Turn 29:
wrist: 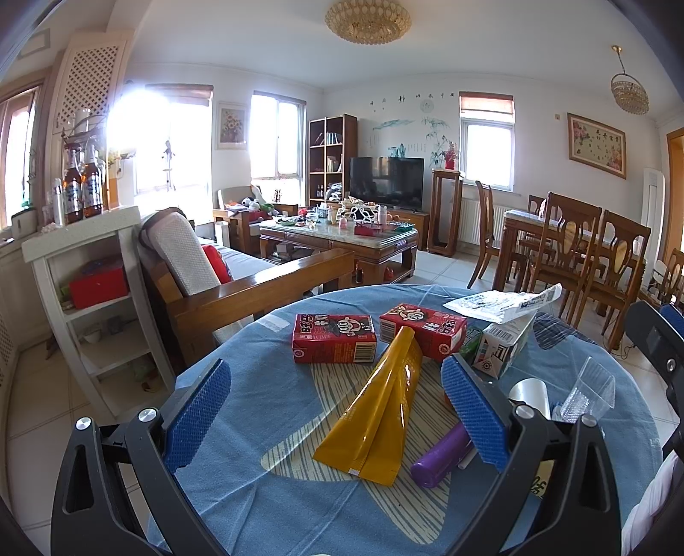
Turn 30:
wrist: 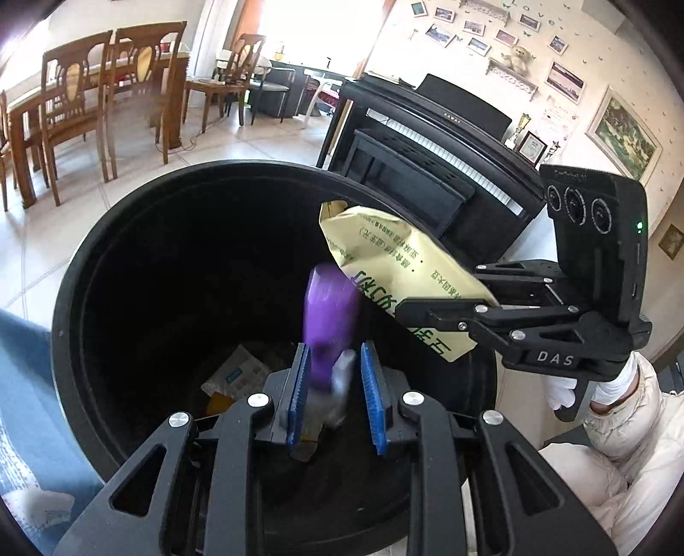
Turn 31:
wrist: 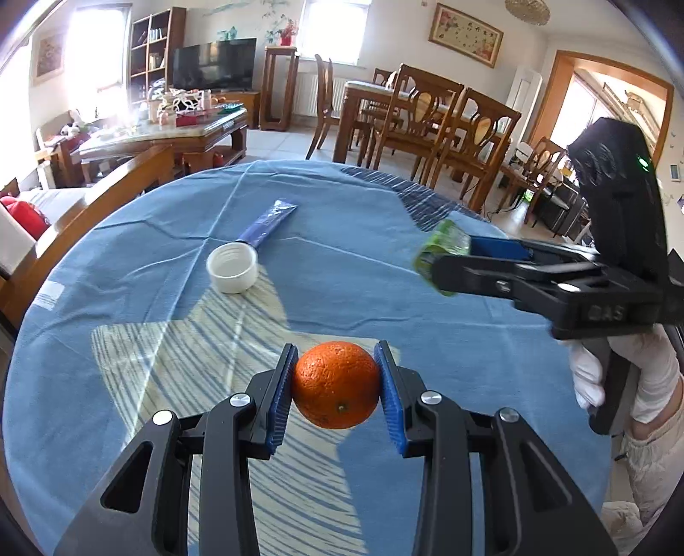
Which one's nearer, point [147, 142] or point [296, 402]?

point [296, 402]

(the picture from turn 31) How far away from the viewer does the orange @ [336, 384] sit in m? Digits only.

0.09

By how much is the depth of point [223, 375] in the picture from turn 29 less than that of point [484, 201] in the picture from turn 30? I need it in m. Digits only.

1.26

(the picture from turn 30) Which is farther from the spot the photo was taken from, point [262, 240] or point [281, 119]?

point [281, 119]

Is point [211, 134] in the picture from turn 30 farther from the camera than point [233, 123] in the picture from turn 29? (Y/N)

N.

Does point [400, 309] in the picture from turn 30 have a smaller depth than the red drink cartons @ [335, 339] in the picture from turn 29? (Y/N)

Y.

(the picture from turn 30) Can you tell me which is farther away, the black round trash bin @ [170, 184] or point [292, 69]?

point [292, 69]

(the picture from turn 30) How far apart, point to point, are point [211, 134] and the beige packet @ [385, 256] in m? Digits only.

2.53

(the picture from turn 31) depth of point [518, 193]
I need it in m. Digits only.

2.58

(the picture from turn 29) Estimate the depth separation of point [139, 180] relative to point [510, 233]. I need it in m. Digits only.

0.57

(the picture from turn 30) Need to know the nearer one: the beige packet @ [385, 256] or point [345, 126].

beige packet @ [385, 256]

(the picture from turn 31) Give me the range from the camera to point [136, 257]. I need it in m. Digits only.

0.17

